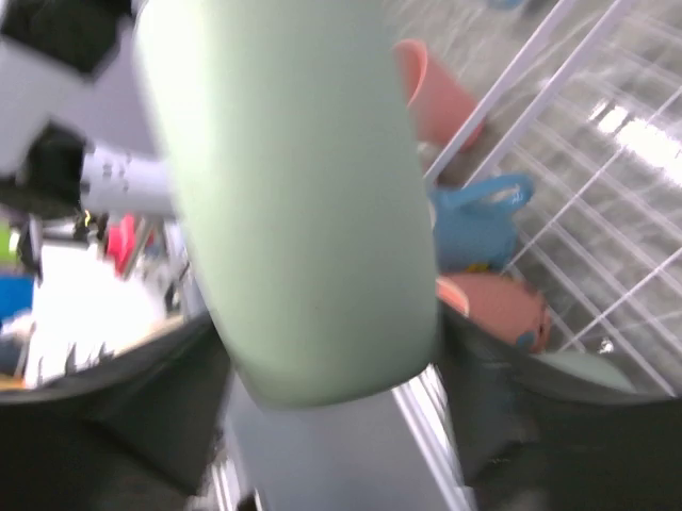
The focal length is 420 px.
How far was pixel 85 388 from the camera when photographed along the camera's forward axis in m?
0.069

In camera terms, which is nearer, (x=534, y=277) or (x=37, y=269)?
(x=534, y=277)

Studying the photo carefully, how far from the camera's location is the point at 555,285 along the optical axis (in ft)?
1.287

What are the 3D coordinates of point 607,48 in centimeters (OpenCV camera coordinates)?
(24.4, -19.3, 39.1)

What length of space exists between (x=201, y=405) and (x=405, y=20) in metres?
0.642

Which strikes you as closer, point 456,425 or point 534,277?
point 456,425

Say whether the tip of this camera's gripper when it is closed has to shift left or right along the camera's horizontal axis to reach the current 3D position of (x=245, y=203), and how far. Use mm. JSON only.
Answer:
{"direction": "left", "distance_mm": 18}

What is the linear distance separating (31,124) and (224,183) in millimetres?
340

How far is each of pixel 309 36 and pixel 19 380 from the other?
110.97 inches

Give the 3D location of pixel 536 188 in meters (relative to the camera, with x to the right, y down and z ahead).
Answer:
(0.189, -0.065, 0.421)

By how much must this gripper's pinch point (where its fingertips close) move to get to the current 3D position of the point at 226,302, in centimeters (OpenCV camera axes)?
(-2.5, -0.6, -4.7)

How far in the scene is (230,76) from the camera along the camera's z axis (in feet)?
0.299

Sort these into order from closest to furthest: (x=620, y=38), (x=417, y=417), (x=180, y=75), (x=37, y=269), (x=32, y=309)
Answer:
1. (x=180, y=75)
2. (x=620, y=38)
3. (x=417, y=417)
4. (x=37, y=269)
5. (x=32, y=309)

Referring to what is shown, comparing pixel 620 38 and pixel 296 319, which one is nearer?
pixel 296 319

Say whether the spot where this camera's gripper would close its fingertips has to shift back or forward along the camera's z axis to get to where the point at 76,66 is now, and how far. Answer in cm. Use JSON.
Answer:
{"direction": "forward", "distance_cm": 12.1}

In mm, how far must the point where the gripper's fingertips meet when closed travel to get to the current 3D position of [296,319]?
50

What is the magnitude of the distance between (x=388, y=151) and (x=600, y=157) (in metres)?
0.360

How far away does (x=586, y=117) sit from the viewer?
1.299 feet

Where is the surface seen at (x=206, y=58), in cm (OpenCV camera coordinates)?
(-3.1, -4.3, 9.2)

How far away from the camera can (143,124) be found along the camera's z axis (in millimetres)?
700

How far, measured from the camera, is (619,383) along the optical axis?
291mm

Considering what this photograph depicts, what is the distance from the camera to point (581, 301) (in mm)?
373

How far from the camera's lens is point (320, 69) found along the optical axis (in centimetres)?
9.4

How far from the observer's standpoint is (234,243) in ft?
0.320

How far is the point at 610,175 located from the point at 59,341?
2714mm

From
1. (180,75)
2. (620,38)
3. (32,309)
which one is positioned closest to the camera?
(180,75)

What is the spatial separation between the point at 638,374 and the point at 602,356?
0.029 meters
